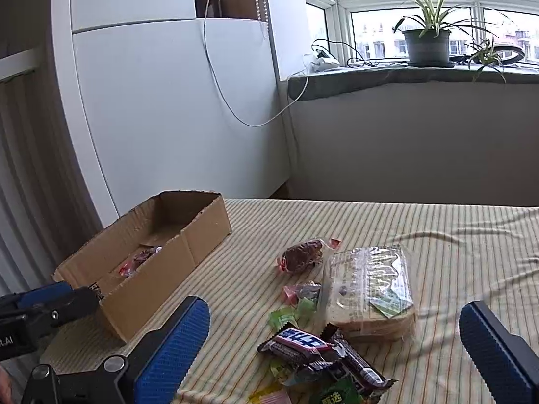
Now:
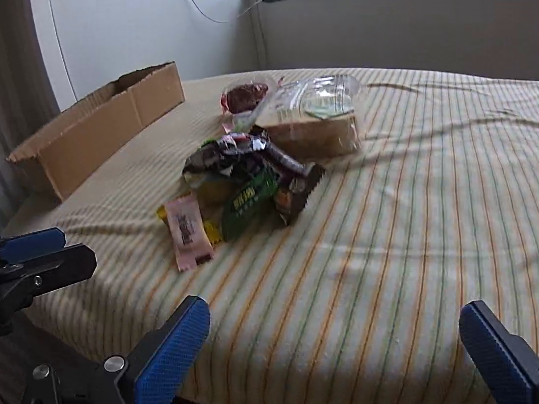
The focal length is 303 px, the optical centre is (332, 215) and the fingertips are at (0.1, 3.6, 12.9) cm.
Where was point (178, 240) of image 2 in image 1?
out of view
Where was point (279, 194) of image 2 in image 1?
[362, 401]
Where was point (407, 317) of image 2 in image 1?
out of view
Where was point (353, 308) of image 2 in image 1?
out of view
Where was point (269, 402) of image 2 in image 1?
out of view
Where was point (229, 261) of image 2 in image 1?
out of view
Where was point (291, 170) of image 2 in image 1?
[372, 385]
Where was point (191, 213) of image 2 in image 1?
out of view
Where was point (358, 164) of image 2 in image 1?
[416, 353]
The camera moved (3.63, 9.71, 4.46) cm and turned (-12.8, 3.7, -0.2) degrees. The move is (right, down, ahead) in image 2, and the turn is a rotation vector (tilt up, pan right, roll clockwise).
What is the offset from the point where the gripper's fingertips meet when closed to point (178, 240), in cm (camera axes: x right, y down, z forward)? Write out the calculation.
Match in image 1: out of view, so can't triangulate
Estimated depth ≈ 15.5 cm
Right of the camera ≈ -8.7 cm
Down from the camera ≈ 1.4 cm
From the fingertips = (right, down, depth) − fingertips = (-8.7, 1.4, 15.5) − (0.1, 3.6, 12.9) = (-8.8, -2.2, 2.6) cm
If I closed now, would that point be between the fingertips? no
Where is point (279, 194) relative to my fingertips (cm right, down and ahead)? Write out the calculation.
Match in image 1: (362, 401)
Lens distortion: too large to triangulate
Estimated depth ≈ 16.4 cm
Right of the camera = (x − centre x) × depth ÷ focal length = (279 − 332) × 16.4 ÷ 303 = -2.9 cm
Down from the camera = (y − centre y) × depth ÷ focal length = (194 − 215) × 16.4 ÷ 303 = -1.1 cm
From the fingertips = (right, down, depth) − fingertips = (-2.9, -1.1, 16.4) − (0.1, 3.6, 12.9) = (-3.0, -4.7, 3.5) cm
If I closed now, would that point be between the fingertips? no
